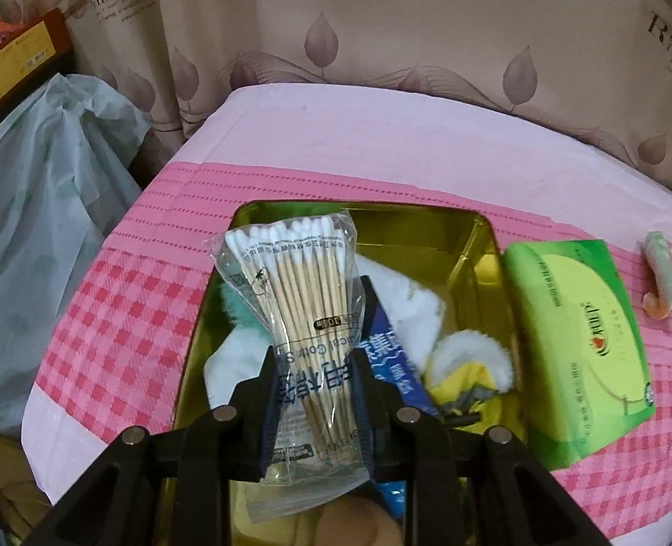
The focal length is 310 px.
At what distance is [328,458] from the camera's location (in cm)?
11.1

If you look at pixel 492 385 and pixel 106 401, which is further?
pixel 106 401

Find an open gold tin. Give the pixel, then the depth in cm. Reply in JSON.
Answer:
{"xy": [481, 253], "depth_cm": 19.4}

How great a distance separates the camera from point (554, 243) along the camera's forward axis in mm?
159

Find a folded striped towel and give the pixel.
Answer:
(668, 283)

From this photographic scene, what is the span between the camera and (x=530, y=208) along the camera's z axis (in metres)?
0.26

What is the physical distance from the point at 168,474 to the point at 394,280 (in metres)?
0.15

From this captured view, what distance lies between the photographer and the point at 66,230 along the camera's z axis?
45.5 cm

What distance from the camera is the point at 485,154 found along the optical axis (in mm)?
306

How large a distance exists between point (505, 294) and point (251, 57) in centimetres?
49.3

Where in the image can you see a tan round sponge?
(356, 538)

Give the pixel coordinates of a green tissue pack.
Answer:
(575, 338)

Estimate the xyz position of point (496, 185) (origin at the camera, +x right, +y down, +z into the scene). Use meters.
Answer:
(0.168, -0.090, 0.278)

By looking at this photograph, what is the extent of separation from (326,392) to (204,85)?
1.544 ft

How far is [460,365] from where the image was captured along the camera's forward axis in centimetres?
14.1

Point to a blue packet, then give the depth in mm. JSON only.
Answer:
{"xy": [391, 358], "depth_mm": 143}

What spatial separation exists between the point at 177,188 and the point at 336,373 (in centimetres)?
27.7

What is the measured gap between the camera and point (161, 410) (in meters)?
0.17

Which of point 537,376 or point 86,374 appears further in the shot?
point 86,374

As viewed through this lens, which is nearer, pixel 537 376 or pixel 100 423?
pixel 537 376

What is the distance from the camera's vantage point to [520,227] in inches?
9.74

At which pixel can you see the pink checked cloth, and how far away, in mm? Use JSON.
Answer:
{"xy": [121, 318], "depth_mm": 208}

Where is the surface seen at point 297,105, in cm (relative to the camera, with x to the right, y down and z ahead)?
(-5.0, -23.1, 37.3)
